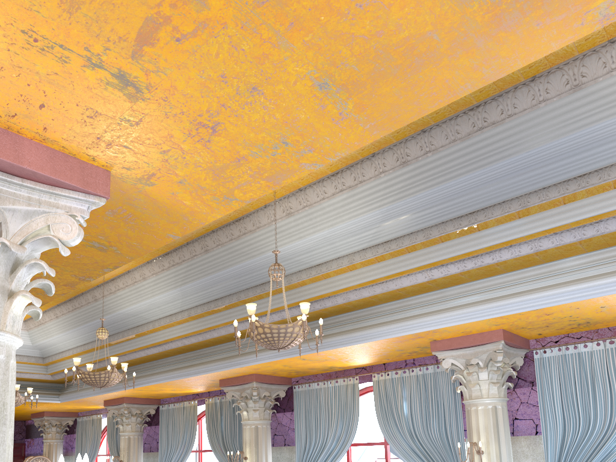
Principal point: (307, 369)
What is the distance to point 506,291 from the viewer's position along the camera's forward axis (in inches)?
243

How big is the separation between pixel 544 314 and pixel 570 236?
1056mm

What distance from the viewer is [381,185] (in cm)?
575

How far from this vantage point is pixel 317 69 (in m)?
2.03

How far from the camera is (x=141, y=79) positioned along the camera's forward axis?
2044 millimetres

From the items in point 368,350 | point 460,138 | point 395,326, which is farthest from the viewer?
point 368,350

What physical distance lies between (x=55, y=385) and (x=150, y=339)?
573cm

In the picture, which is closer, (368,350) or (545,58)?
(545,58)

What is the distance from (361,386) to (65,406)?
952 centimetres

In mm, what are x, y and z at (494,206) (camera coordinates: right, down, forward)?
(1978, -1731, 5455)

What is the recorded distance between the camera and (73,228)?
259cm

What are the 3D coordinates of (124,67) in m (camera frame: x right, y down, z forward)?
(-0.70, -1.16, 1.98)

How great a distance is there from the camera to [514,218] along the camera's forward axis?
5.41m

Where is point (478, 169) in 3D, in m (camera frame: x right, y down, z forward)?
(1.70, -1.99, 5.13)

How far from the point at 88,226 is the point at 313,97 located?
1.85 meters

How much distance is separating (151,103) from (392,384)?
7.18m

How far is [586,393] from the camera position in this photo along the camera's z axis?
694cm

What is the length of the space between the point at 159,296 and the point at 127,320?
1570 millimetres

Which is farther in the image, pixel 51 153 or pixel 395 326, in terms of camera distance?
pixel 395 326

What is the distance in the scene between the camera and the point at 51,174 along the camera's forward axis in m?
2.46

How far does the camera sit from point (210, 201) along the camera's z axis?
306 cm

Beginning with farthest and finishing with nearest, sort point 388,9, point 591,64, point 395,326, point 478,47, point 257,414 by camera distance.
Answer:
point 257,414 → point 395,326 → point 591,64 → point 478,47 → point 388,9

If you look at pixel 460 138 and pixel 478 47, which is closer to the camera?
pixel 478 47
